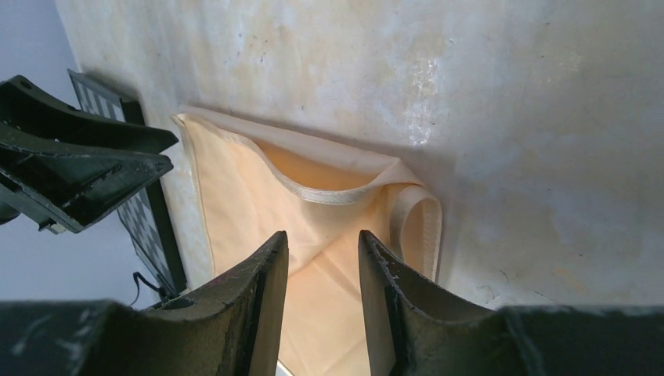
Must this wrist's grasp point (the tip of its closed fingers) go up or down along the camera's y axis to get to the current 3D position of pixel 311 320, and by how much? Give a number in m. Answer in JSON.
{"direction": "down", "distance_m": 0.079}

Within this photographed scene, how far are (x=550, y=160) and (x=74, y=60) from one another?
825 millimetres

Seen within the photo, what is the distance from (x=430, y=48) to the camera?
0.390 ft

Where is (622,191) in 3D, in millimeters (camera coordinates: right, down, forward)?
(80, 0, 92)

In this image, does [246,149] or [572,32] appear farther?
[246,149]

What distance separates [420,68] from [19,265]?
90.5 cm

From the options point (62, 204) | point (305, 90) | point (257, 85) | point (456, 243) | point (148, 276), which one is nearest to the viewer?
point (456, 243)

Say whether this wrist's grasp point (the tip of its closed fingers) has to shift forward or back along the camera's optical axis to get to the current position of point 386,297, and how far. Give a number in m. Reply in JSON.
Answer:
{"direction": "back", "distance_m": 0.069}

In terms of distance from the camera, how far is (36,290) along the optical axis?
28.49 inches

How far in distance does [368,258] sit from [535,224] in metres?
0.057

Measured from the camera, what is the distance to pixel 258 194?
239 millimetres

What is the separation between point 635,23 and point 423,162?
0.073 meters

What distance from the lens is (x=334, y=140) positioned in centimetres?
17.1

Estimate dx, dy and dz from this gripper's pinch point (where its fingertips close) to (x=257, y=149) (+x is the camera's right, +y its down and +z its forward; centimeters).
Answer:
(-3.8, -4.4, 4.2)

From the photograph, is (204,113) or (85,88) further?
(85,88)

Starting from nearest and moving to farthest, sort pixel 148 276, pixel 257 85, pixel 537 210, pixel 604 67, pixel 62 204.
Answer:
pixel 604 67 < pixel 537 210 < pixel 257 85 < pixel 62 204 < pixel 148 276

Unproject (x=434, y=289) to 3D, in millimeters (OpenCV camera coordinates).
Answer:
(26, 25, 85)

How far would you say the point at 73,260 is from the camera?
75.6 cm

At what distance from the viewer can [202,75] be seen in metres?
0.256

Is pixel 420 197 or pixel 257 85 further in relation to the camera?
pixel 257 85

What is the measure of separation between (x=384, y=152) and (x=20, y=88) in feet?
0.919

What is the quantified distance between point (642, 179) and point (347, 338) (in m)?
0.187

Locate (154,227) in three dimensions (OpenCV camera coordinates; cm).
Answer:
(-25.2, 5.3, 47.7)

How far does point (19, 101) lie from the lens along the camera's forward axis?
0.250 metres

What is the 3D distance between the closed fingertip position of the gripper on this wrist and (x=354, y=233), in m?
0.031

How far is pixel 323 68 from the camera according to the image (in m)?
0.161

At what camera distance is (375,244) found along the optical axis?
123mm
